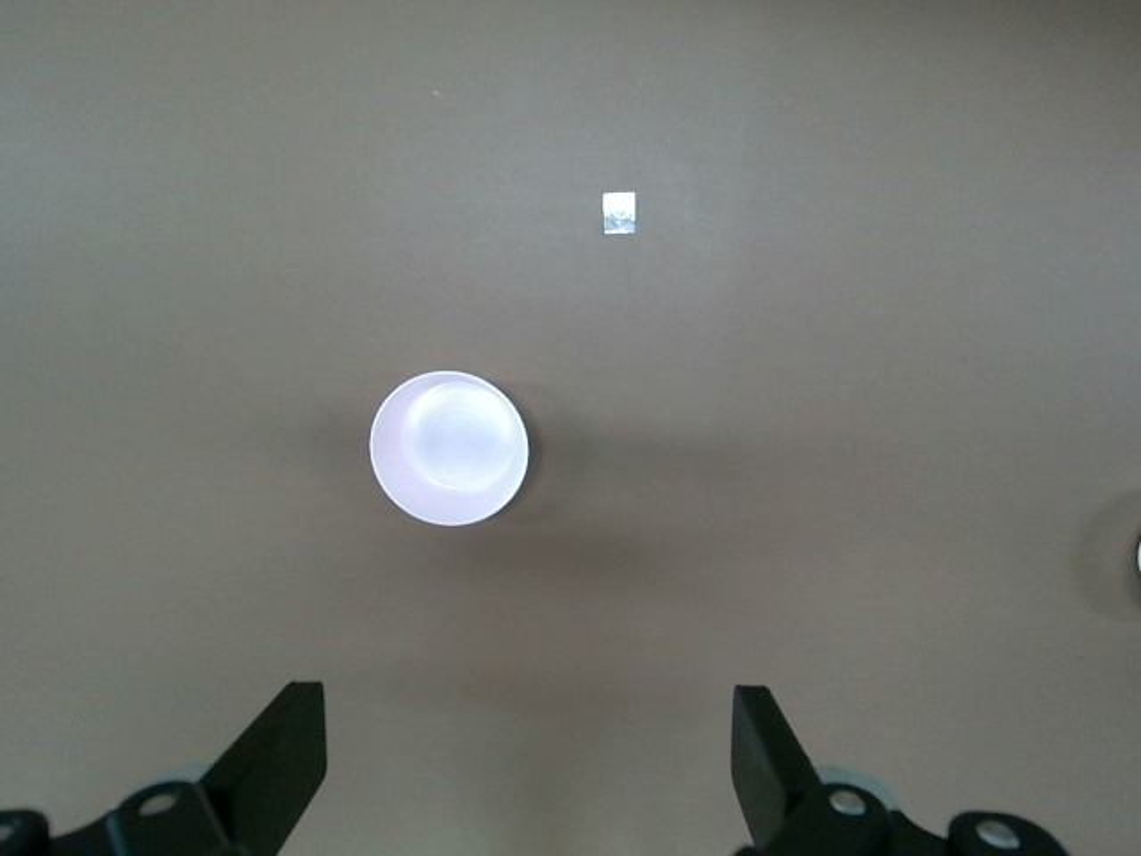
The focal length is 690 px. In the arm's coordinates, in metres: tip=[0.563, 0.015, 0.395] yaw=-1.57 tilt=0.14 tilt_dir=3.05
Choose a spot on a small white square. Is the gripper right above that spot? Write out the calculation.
Small white square: pixel (619, 204)
Where the gripper would land: (568, 401)
Error right in the picture ~ 0.042 m
Error up in the picture ~ 0.152 m
Picture right, in the arm's axes = (cos(yaw), sin(yaw)) = (cos(-1.57), sin(-1.57)) = (0.001, -1.000)
Picture up, in the arm's axes = (-sin(yaw), cos(yaw)) = (1.000, 0.001)
Move = error right * picture right + error up * picture up = 0.042 * (0.001, -1.000) + 0.152 * (1.000, 0.001) = (0.152, -0.042) m
New position = tip + move = (0.563, 0.015) + (0.152, -0.042) = (0.715, -0.027) m
Distance to move = sqrt(0.152**2 + (-0.042)**2) = 0.158 m
Lined up (within 0.02 m)? 0.158 >= 0.02, so no
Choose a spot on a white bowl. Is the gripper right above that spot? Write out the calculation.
White bowl: pixel (450, 450)
Where the gripper would land: (568, 401)
Error right in the picture ~ -0.099 m
Error up in the picture ~ -0.039 m
Picture right, in the arm's axes = (cos(yaw), sin(yaw)) = (cos(-1.57), sin(-1.57)) = (0.001, -1.000)
Picture up, in the arm's axes = (-sin(yaw), cos(yaw)) = (1.000, 0.001)
Move = error right * picture right + error up * picture up = -0.099 * (0.001, -1.000) + (-0.039) * (1.000, 0.001) = (-0.039, 0.099) m
New position = tip + move = (0.563, 0.015) + (-0.039, 0.099) = (0.524, 0.114) m
Distance to move = sqrt((-0.039)**2 + 0.099**2) = 0.106 m
Lined up (within 0.02 m)? 0.106 >= 0.02, so no
